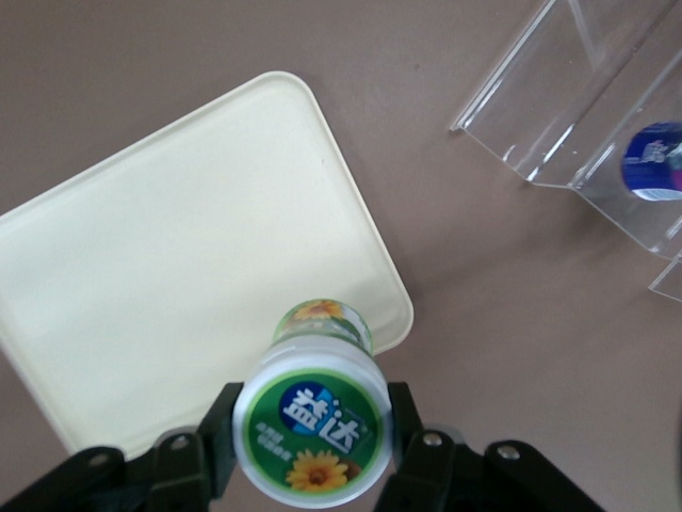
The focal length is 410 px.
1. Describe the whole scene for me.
A black gripper holds a white-lidded container with a green label showing a yellow flower, near the bottom of the view. Behind it, a cream-coloured rectangular tray or board with rounded corners lies on a plain brownish-grey surface. At the upper right is a clear plastic holder with a round blue-topped item inside.
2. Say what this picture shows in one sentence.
A black gripper holds a white-lidded container with a green label beside a cream-coloured tray, with a clear plastic holder off to the right.
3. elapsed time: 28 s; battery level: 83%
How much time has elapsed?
28 seconds have elapsed.
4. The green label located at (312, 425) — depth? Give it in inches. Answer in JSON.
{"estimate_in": 5.3}
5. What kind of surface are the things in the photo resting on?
A plain brownish-grey surface
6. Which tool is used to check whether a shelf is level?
A spirit level
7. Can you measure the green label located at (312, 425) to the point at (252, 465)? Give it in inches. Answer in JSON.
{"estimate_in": 1.0}
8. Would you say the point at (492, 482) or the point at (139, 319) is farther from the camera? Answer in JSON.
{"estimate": "point at (139, 319)"}
